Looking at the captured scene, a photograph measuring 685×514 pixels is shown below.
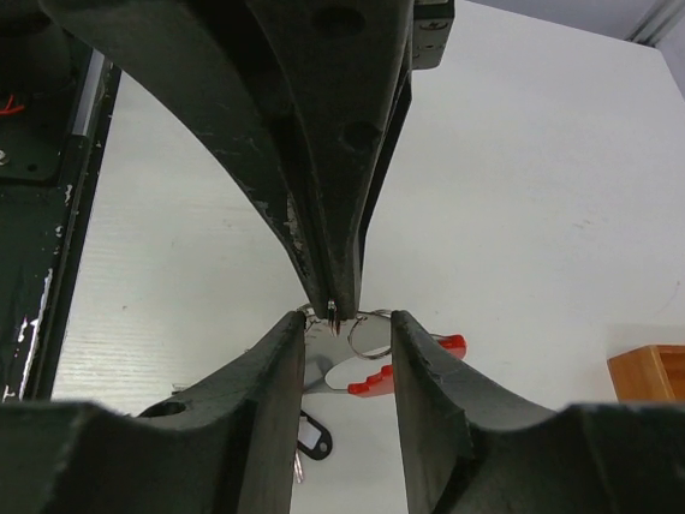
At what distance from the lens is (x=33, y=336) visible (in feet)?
0.973

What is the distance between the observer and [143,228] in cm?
35.0

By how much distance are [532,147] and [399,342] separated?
0.456m

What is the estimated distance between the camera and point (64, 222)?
1.101ft

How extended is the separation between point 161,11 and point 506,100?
53.6 centimetres

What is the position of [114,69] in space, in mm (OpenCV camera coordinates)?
(-198, -163, 412)

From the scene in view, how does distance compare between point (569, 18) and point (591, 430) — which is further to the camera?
point (569, 18)

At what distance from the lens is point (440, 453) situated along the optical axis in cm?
6.5

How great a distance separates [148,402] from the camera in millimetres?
297

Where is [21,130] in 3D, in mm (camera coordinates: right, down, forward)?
(-237, -94, 351)

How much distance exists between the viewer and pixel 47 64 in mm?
347

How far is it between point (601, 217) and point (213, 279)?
397 mm

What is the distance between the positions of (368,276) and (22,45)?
0.959 feet

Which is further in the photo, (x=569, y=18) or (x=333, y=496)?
(x=569, y=18)

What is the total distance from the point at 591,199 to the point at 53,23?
0.506 metres

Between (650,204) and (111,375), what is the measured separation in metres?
0.556

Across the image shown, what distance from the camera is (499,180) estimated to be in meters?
0.470

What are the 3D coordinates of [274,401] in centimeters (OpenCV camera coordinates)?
(-1.2, 2.5, 8.2)

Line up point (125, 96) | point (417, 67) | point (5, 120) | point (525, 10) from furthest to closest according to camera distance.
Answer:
1. point (525, 10)
2. point (125, 96)
3. point (5, 120)
4. point (417, 67)

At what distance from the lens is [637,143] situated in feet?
1.848

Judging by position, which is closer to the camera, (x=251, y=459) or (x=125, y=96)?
(x=251, y=459)

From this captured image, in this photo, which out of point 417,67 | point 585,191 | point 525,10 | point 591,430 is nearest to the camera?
point 591,430

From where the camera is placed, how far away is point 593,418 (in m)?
0.032
